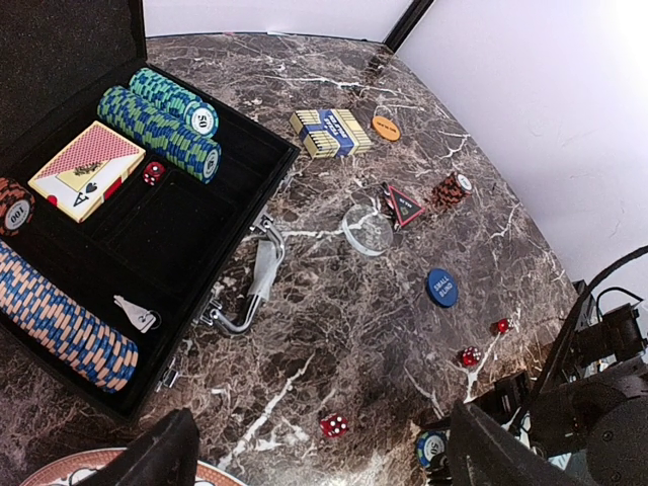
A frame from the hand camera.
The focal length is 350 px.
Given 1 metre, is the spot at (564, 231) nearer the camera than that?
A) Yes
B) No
A) Yes
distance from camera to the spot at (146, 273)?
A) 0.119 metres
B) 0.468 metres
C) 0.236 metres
C) 0.236 metres
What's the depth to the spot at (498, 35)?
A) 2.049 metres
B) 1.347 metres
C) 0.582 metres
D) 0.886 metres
C) 0.582 metres
